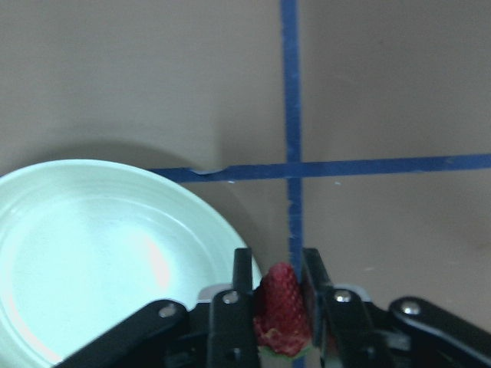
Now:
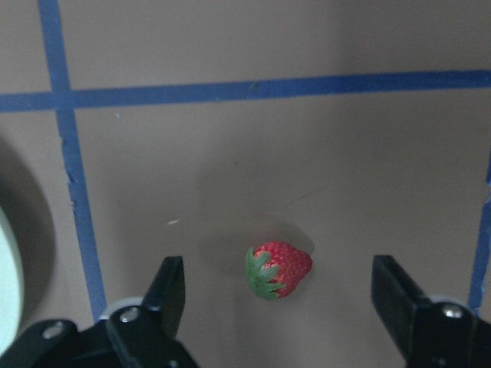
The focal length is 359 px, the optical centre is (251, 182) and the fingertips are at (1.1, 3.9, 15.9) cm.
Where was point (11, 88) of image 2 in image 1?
[254, 161]
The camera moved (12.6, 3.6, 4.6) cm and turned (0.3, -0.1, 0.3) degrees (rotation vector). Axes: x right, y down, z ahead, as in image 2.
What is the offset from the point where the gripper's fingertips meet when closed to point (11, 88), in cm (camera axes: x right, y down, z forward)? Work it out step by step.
Match in image 1: (254, 161)
Lens distortion: small
Corrected for the turn = (254, 161) rotated by (-0.3, 0.1, -0.3) degrees = (255, 163)
Shift in x = 255 − 11 = 244 px
Pixels from centre = 255 − 251 = 4 px
Depth = (focal length × move right − pixels from centre × move ahead) / shift = (359 × 12.6 − 4 × 4.6) / 244 = (4523.4 − 18.4) / 244 = 4505 / 244 = 18.5 cm
Right of the camera = (x − centre x) × depth / focal length = (11 − 251) × 18.5 / 359 = -12.4 cm
Down from the camera = (y − centre y) × depth / focal length = (88 − 182) × 18.5 / 359 = -4.8 cm
From the fingertips = (right, down, depth) − fingertips = (-12.4, -4.8, 18.5) − (1.1, 3.9, 15.9) = (-13.5, -8.7, 2.6) cm
Between the fingers? no
